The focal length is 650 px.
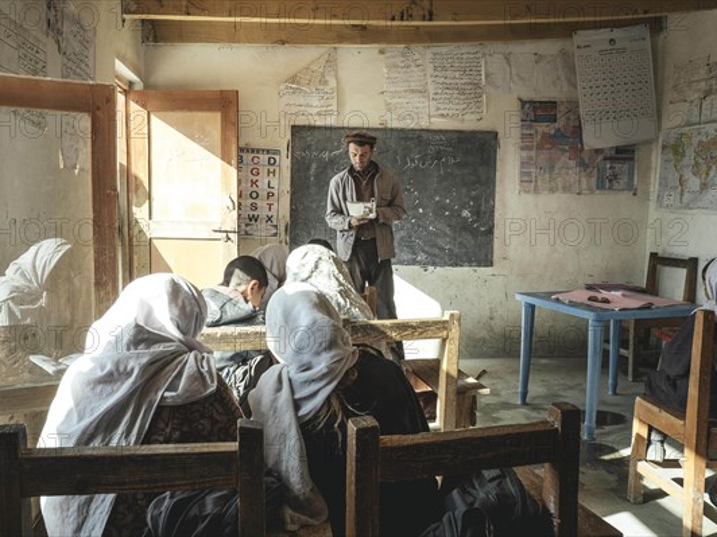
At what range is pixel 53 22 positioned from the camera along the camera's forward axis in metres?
3.03

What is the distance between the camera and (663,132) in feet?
17.5

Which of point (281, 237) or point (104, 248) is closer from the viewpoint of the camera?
point (104, 248)

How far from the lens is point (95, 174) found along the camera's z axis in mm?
2389

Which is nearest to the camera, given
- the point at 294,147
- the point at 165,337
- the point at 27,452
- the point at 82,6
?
the point at 27,452

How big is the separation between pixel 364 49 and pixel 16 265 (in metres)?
3.77

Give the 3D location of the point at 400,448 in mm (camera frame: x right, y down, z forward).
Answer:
(67, 286, 1035)

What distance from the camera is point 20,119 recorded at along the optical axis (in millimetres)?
2282

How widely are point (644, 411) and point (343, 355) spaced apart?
5.84 ft

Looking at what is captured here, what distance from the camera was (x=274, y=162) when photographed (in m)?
5.37

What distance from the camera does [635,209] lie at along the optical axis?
5.67 meters

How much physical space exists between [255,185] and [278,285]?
212 centimetres

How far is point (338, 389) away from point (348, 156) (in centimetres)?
391

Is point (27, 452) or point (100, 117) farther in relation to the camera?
point (100, 117)

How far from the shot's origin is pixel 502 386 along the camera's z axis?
15.3ft

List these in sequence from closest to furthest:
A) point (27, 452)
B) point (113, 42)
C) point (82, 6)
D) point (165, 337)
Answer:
point (27, 452), point (165, 337), point (82, 6), point (113, 42)

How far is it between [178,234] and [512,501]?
164 inches

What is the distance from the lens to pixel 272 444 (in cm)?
152

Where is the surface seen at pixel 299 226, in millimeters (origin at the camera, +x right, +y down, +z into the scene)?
(-486, -346, 5436)

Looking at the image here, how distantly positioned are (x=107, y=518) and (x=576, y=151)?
5.05 m

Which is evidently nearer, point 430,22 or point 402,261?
point 430,22

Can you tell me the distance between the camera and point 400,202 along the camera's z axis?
452 cm

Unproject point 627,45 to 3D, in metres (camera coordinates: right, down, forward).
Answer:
(2.19, -1.82, 5.31)
